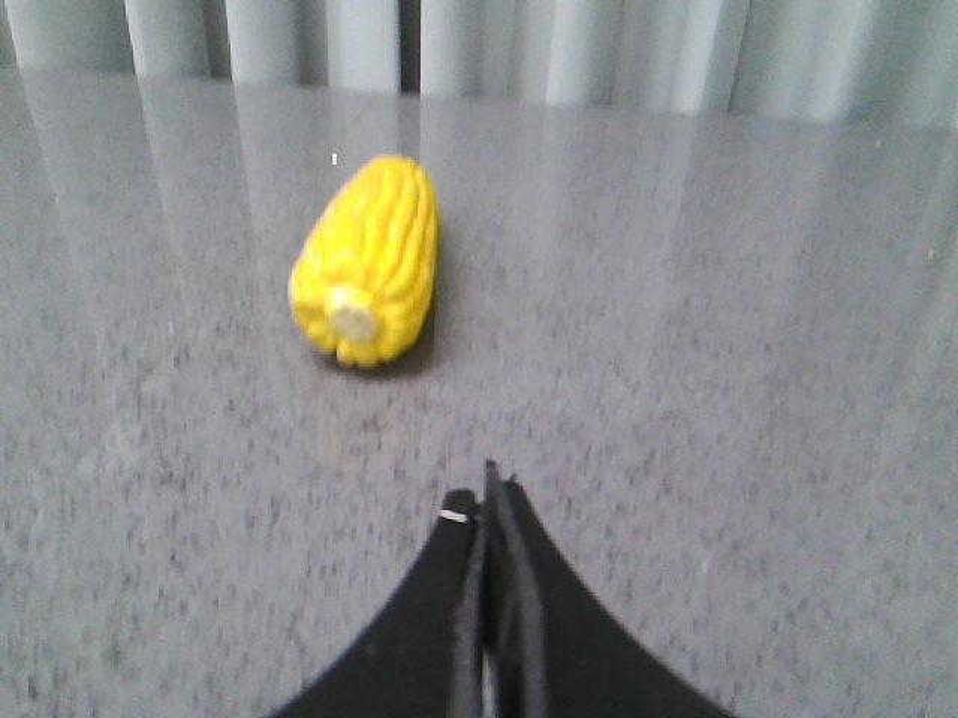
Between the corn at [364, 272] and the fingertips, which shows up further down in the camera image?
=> The fingertips.
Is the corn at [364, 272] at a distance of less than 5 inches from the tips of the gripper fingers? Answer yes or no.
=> No.
